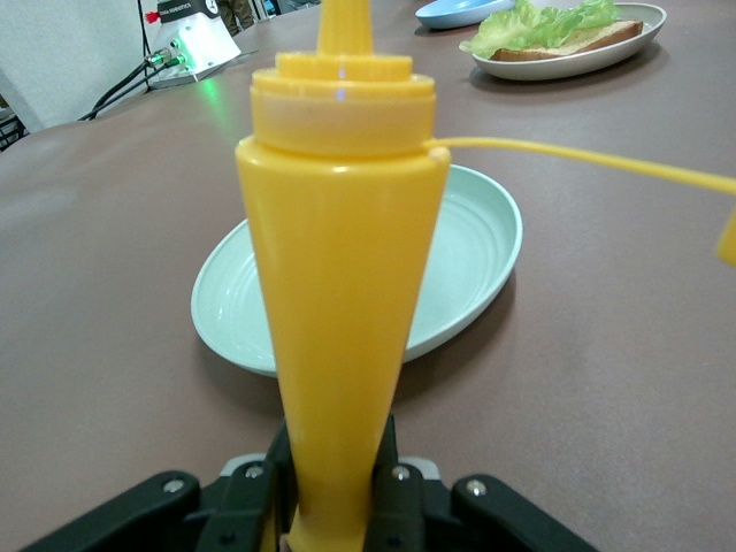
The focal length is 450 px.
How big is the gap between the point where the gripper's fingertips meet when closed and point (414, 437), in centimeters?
3.8

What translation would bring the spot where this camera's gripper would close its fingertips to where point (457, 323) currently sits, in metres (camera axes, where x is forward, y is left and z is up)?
(0.028, -0.048, 0.040)

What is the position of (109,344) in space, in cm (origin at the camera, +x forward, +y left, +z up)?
(29.2, 17.2, -4.4)

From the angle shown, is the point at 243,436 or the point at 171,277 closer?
the point at 243,436

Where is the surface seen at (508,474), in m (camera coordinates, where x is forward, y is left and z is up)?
(0.165, -0.051, -0.073)

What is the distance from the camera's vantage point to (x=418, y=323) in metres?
0.224

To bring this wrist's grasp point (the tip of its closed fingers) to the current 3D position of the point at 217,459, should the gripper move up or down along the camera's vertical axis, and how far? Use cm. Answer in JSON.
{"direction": "down", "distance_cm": 2.3}

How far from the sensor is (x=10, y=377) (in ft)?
0.955

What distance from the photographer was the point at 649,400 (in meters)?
0.174

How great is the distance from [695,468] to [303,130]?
17.1 cm

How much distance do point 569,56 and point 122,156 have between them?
590 millimetres

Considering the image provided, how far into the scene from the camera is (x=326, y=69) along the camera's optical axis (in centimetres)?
7.2

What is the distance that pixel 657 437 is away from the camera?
16.2 cm

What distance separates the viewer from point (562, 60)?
1.394ft

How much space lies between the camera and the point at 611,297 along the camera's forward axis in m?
0.218

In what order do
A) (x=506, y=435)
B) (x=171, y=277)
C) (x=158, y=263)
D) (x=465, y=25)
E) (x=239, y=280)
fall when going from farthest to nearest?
(x=465, y=25) → (x=158, y=263) → (x=171, y=277) → (x=239, y=280) → (x=506, y=435)

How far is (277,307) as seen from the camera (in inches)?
3.51

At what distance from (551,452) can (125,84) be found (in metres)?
1.166

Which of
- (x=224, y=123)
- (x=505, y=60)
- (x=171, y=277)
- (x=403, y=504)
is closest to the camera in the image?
(x=403, y=504)

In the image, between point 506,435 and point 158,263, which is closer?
point 506,435

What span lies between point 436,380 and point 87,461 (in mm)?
177

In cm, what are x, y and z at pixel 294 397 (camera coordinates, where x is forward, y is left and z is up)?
(10.2, 1.7, -2.8)

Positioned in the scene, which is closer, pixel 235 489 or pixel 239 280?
pixel 235 489

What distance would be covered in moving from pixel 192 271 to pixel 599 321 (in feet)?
0.910

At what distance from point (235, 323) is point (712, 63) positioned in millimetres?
462

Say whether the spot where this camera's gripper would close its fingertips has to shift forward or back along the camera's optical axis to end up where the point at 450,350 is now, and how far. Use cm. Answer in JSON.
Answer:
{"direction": "forward", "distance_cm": 5.3}

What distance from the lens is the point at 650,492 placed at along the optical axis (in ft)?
0.488
